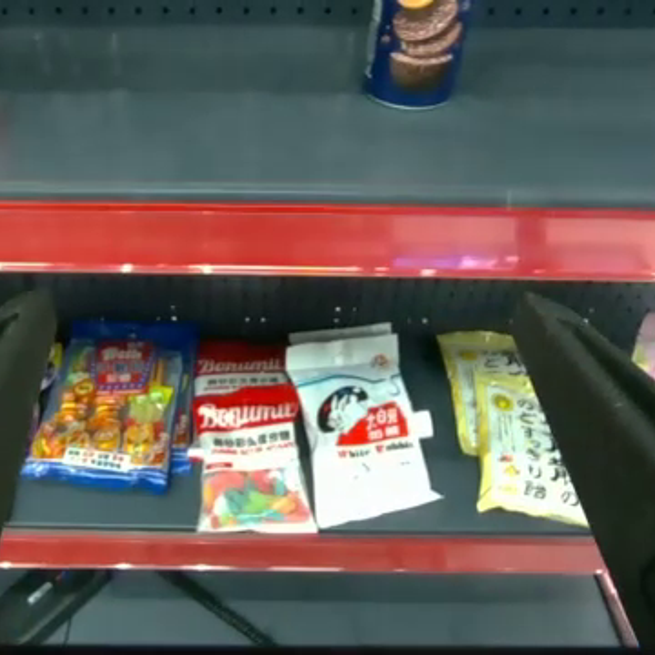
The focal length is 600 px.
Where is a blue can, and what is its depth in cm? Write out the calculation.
Location: (408, 73)
Edge pixels: (370, 48), (460, 56)
Size in the image = sqrt((460 - 370)**2 + (56 - 48)**2) = 90 px
Real size ~ 6.1 cm
Distance from the camera = focal length * real size / size in the image = 600 * 6.1 / 90 = 40.7 cm
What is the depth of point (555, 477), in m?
0.66
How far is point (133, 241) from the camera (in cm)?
34.0
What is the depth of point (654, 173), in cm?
35.1
